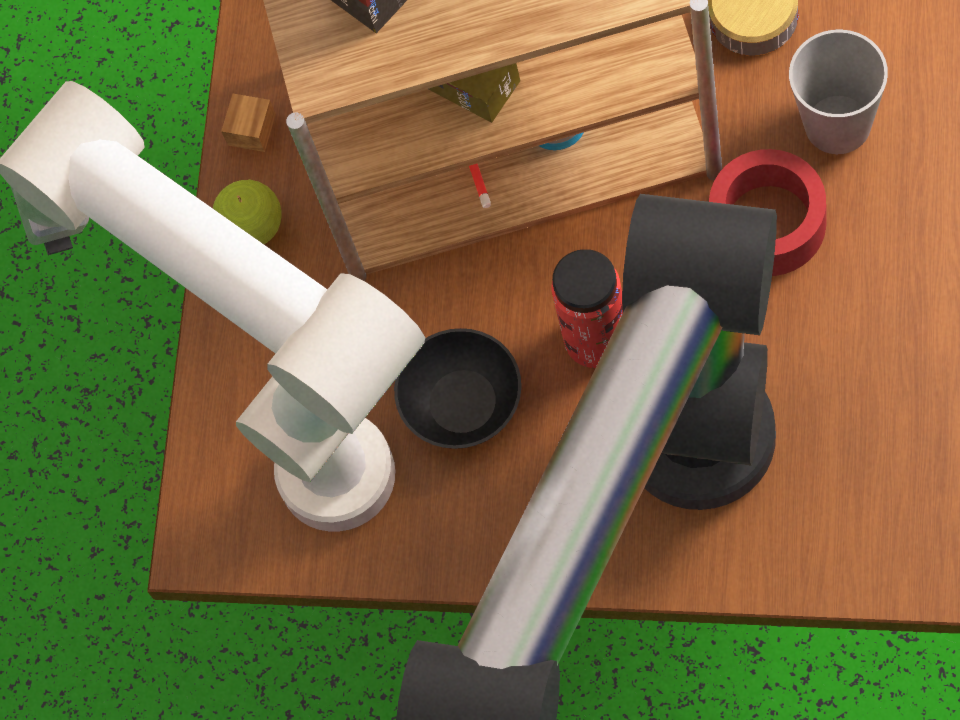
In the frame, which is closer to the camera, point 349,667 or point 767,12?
point 767,12

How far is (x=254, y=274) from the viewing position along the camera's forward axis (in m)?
2.088

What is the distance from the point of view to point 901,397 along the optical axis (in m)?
2.497

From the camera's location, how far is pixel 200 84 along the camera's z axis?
3.410 m

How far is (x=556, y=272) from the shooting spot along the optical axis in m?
2.422

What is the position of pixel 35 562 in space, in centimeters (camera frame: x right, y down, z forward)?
(-51.4, 23.4, 320.8)

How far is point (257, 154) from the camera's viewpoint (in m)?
2.663

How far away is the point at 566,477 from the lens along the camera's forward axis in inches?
88.21

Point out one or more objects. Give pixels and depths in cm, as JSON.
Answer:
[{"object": "bowl", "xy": [458, 389], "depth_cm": 254.6}, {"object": "block", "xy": [248, 122], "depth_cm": 264.1}]

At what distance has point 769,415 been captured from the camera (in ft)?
8.100

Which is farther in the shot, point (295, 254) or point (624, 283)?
point (295, 254)

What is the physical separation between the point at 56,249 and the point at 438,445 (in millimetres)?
385

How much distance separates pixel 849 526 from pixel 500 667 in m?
0.414

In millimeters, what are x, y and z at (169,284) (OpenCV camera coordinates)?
(-371, -90, 3317)

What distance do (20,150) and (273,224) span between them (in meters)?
0.431

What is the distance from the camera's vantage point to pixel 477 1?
2.317 meters

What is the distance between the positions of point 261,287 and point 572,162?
598 mm

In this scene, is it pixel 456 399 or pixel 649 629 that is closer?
pixel 456 399
